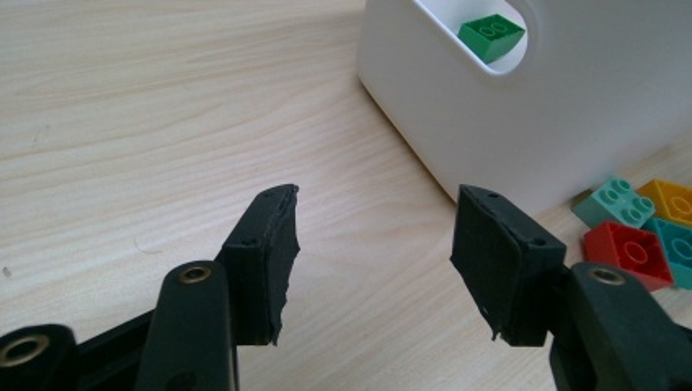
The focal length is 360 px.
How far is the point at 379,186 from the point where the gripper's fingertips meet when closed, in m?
0.105

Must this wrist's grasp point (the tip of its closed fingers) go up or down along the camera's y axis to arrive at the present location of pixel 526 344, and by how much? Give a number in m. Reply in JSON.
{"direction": "down", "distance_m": 0.026}

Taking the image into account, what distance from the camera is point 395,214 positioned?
0.685 feet

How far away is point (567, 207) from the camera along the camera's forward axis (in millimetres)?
235

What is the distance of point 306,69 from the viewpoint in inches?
10.49

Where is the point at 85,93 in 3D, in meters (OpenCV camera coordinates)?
(-0.162, -0.063, 0.218)

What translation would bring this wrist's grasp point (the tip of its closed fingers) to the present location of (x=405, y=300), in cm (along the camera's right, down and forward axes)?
(2.1, 4.6, 6.7)

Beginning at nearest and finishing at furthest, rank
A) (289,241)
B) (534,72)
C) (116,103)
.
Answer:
1. (289,241)
2. (534,72)
3. (116,103)

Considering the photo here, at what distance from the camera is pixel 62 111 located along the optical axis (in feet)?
0.681

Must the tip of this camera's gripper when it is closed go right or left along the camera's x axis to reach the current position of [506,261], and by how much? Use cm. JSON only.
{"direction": "right", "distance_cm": 2.6}

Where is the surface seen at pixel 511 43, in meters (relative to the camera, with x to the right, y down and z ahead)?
(0.140, -0.130, 0.298)

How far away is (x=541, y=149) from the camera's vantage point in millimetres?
155

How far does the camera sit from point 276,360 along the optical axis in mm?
155

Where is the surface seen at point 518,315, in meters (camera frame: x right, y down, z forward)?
(0.037, 0.026, 0.076)

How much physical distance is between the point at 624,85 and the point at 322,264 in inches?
5.78

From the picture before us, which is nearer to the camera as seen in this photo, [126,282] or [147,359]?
[147,359]

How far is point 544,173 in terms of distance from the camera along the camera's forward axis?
170 millimetres

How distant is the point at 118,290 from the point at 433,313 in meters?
0.149

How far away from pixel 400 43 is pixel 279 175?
101mm

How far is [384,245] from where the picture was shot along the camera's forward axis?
0.643 feet

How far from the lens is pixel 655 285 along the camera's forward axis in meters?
0.192

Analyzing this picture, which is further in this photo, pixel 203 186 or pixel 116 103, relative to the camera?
pixel 116 103

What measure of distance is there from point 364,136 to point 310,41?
0.346 feet

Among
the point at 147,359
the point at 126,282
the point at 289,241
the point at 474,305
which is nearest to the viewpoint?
the point at 147,359

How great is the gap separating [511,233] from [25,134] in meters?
0.247

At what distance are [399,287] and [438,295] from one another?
0.021 metres

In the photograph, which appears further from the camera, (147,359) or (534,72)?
(534,72)
